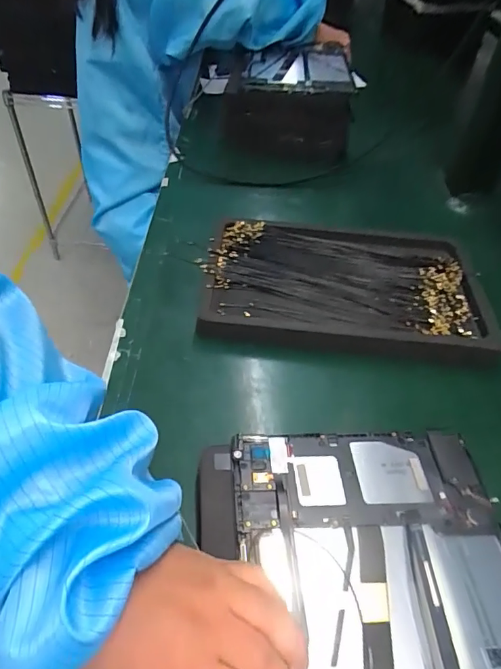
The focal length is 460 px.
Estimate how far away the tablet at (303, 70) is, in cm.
66.3
